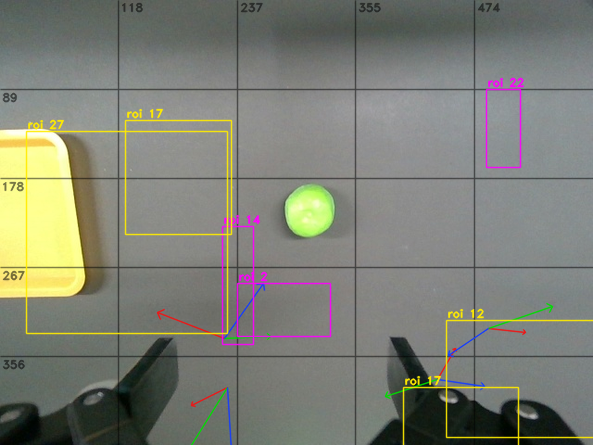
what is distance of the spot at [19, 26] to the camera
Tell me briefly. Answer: 21.0 inches or so.
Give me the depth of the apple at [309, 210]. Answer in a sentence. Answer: The camera is 19.3 inches from the apple at [309, 210].
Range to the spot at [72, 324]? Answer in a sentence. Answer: It's about 24.3 inches away.
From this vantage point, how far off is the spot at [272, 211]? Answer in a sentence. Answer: That's 22.5 inches.
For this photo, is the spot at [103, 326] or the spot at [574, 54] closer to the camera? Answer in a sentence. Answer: That's the spot at [574, 54].
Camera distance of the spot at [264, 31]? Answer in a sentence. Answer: It's about 20.6 inches away.
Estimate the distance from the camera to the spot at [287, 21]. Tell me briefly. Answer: About 20.5 inches.
